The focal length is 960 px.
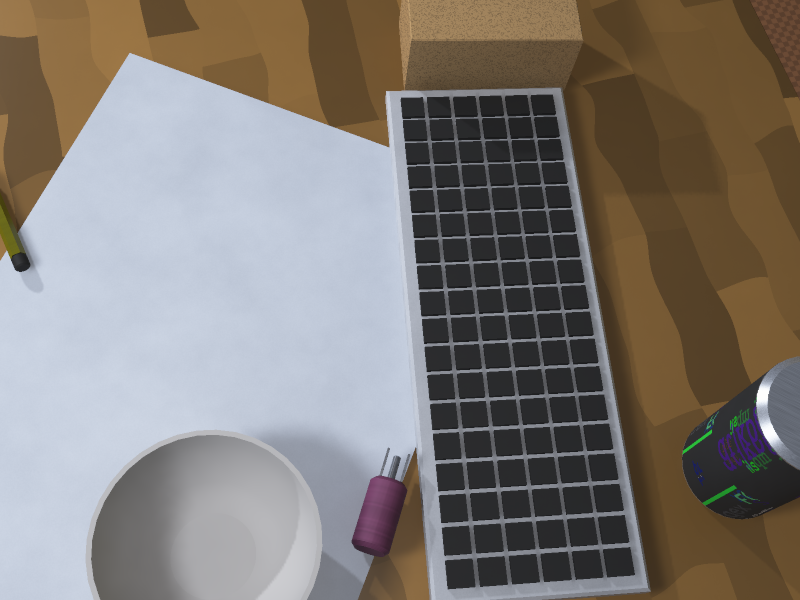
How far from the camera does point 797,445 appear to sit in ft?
1.62

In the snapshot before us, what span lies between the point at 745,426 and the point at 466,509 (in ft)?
0.55

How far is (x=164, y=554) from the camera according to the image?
1.835 feet

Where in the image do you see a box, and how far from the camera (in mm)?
(488, 43), 663 mm

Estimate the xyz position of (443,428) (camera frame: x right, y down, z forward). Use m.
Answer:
(0.027, 0.079, 0.593)

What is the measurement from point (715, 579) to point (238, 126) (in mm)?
436

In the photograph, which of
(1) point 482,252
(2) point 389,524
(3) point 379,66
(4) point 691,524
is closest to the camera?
(2) point 389,524

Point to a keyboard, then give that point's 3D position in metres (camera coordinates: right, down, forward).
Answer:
[508,353], at (0.069, 0.034, 0.615)

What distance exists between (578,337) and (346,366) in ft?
0.50

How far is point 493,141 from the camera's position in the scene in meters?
0.68

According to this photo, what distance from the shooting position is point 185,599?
1.806 ft

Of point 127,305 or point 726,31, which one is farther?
point 726,31

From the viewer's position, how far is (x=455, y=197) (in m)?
0.66

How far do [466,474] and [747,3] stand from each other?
45.6 cm

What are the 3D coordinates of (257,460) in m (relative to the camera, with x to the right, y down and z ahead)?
(-0.083, 0.093, 0.557)

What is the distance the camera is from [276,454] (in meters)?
0.54

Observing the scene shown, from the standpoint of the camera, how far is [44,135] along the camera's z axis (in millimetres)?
672

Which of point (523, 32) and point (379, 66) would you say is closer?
point (523, 32)

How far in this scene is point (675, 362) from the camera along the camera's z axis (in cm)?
64.0
